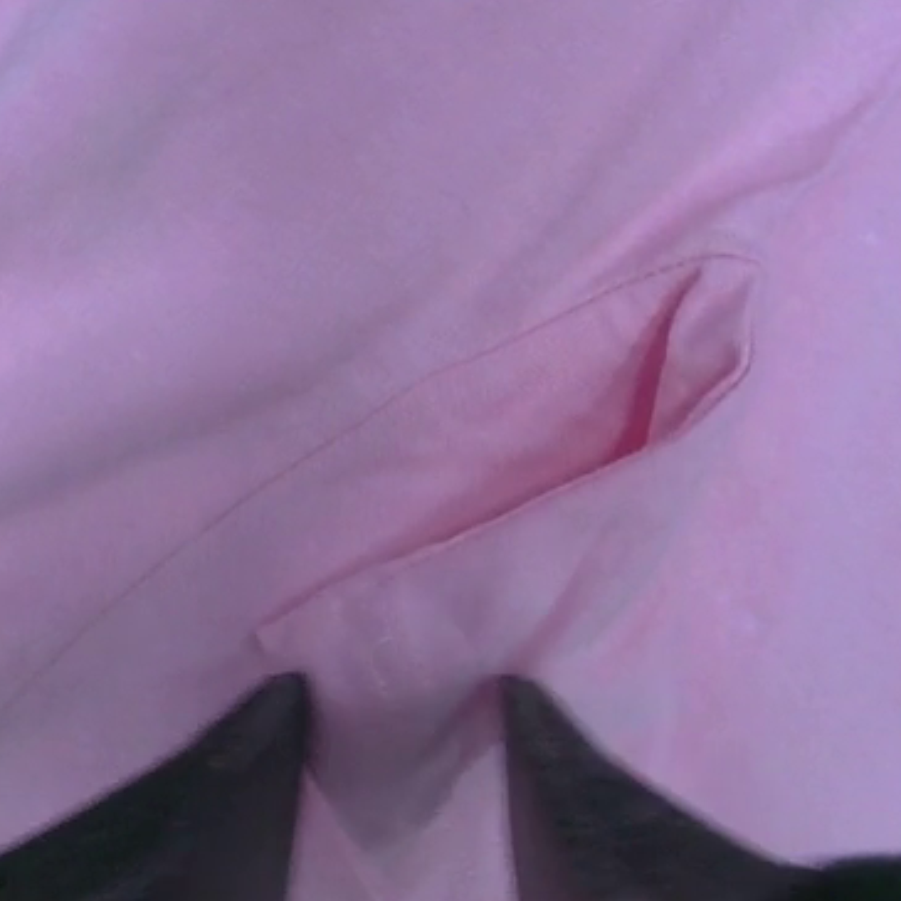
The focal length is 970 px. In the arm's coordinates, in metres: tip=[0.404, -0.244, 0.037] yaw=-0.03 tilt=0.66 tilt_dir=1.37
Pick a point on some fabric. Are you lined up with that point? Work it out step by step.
Fabric: at (717, 359)
Going straight down, the gripper lands at: (397, 671)
Offset right in the image ≈ 0.054 m
Offset up in the image ≈ 0.051 m
Image right, in the arm's axes = (cos(yaw), sin(yaw)) = (cos(-0.03), sin(-0.03)) = (1.000, -0.030)
Image up, in the arm's axes = (-sin(yaw), cos(yaw)) = (0.030, 1.000)
Move = offset right × image right + offset up × image up = 0.054 × (1.000, -0.030) + 0.051 × (0.030, 1.000) = (0.056, 0.049) m
New position = tip + move = (0.404, -0.244) + (0.056, 0.049) = (0.460, -0.195) m
Distance to move = √(0.056² + 0.049²) = 0.074 m
Lined up (within 0.02 m)? 0.074 ≥ 0.02, so no
